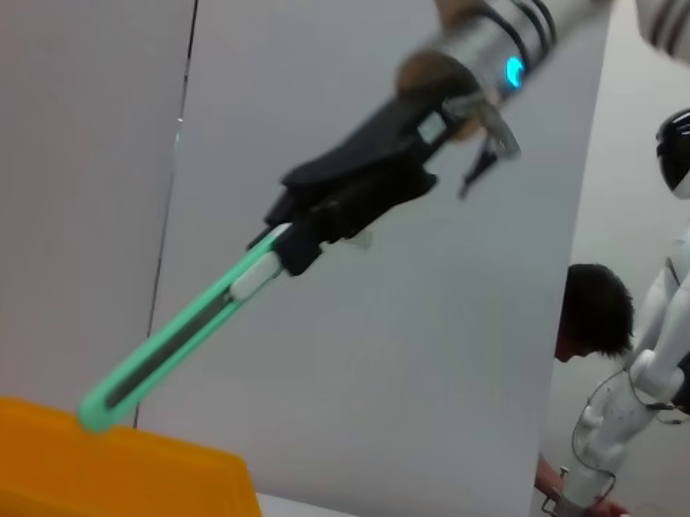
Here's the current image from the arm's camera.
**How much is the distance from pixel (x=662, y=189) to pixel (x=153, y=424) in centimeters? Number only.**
191.7

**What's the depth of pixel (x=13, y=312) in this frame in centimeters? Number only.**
65.8

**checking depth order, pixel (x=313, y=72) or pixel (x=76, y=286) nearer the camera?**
pixel (x=76, y=286)

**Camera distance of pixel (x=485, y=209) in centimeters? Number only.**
84.3

